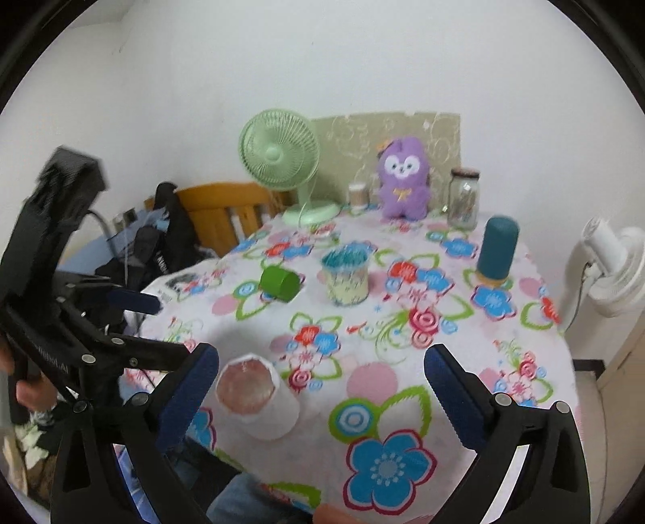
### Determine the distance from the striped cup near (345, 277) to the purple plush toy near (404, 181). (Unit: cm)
37.7 cm.

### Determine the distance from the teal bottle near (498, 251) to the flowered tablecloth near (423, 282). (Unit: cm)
14.0 cm.

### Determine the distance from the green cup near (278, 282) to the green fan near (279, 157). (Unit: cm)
33.4 cm.

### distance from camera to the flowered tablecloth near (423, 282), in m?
0.393 m.

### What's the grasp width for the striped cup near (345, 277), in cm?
6.5 cm.

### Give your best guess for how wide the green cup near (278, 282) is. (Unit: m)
0.068 m.

